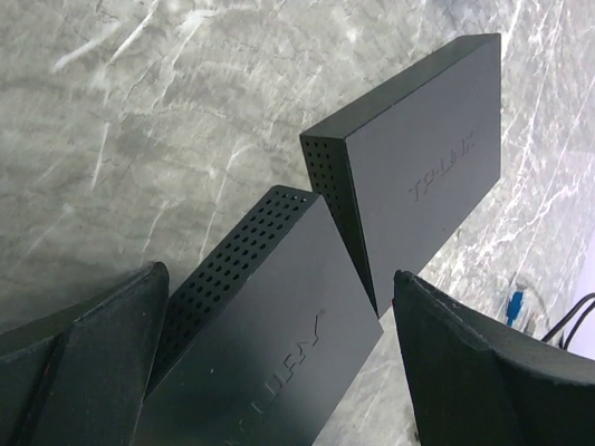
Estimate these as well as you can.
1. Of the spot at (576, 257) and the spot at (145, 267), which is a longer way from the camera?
the spot at (576, 257)
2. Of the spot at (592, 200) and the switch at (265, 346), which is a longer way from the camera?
the spot at (592, 200)
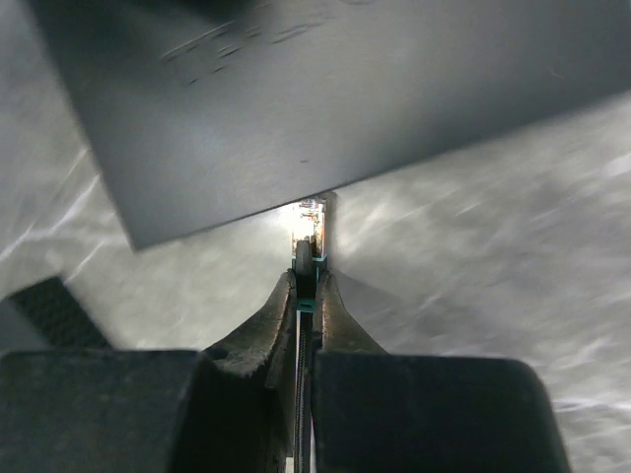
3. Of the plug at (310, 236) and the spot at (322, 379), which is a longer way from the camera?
the plug at (310, 236)
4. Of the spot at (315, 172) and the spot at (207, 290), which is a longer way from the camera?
the spot at (207, 290)
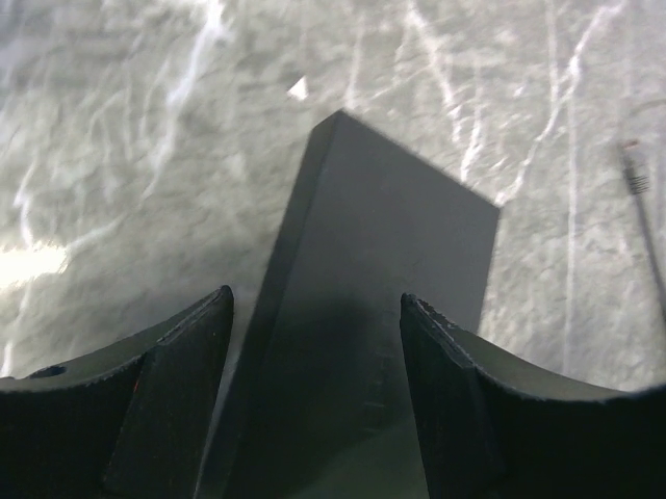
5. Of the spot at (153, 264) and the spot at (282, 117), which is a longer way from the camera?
the spot at (282, 117)
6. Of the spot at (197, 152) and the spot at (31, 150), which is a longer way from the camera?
the spot at (197, 152)
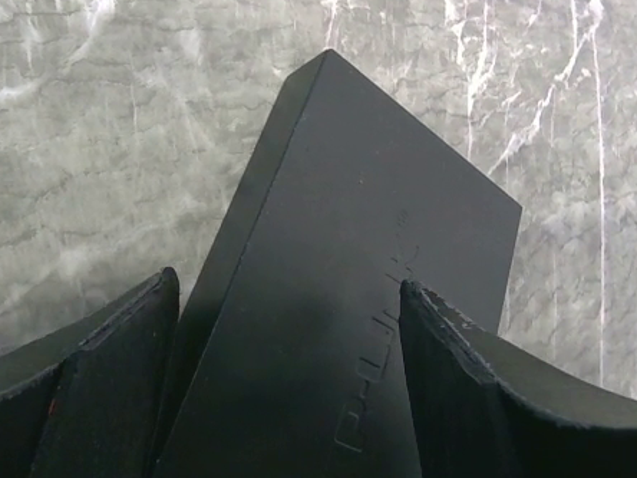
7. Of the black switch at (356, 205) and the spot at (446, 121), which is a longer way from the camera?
the spot at (446, 121)
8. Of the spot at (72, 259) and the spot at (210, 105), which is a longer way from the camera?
the spot at (210, 105)
